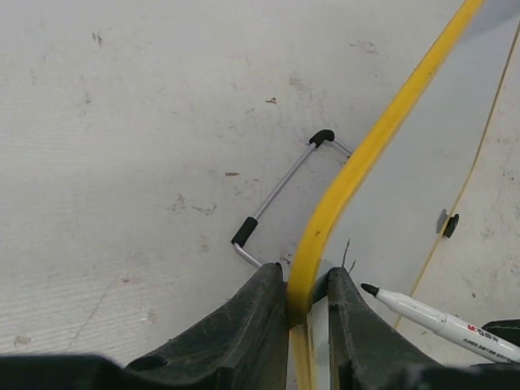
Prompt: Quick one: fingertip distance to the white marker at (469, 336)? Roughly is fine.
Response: around 8 centimetres

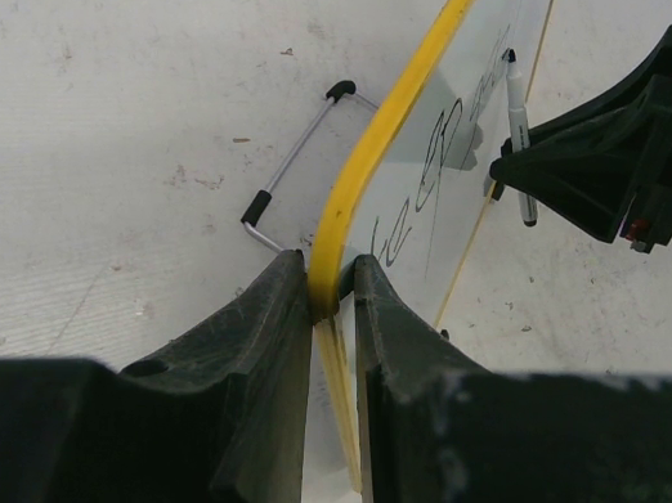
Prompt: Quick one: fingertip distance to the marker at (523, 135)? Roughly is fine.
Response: around 22 centimetres

